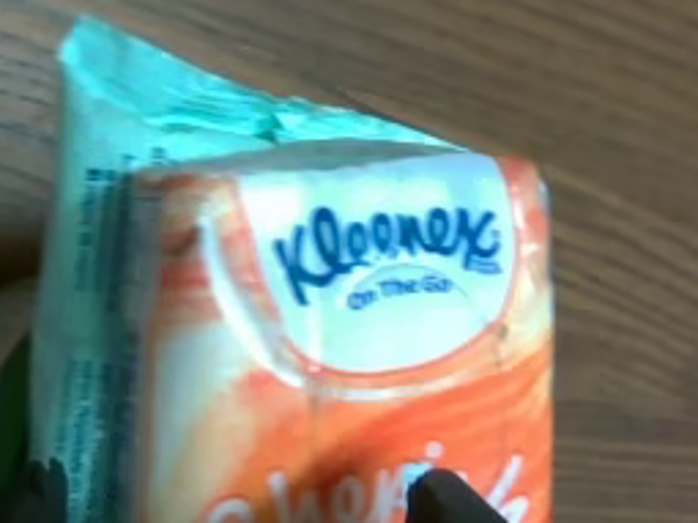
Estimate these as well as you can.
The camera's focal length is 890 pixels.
Determine the additional camera distance of pixel (72, 58) over pixel (157, 231). Use centimeters. 2.5
Determine the additional camera distance of pixel (543, 124) over pixel (521, 362). Use centimeters. 19.0
Between pixel (521, 362) and pixel (88, 513), what's the distance? Use centimeters. 5.6
From the camera's point of view, is pixel (354, 384) more than 6.7 cm away? Yes or no? yes
How far does pixel (543, 124) sit from pixel (72, 58)? Use centimeters. 21.0
How far off is pixel (88, 513) from whoever took this picture? Use centimeters. 10.7
